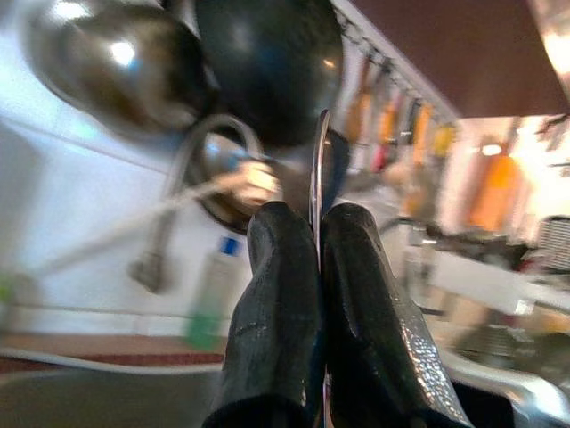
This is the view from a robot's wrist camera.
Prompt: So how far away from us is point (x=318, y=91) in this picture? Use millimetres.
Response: 549 millimetres

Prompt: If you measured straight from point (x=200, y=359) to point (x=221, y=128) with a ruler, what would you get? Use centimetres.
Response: 37.4 centimetres

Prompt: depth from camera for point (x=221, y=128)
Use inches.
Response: 21.8 inches

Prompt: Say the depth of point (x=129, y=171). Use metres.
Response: 0.540 metres

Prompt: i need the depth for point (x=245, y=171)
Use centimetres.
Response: 46.2 centimetres

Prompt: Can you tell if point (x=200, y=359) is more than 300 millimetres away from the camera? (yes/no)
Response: yes

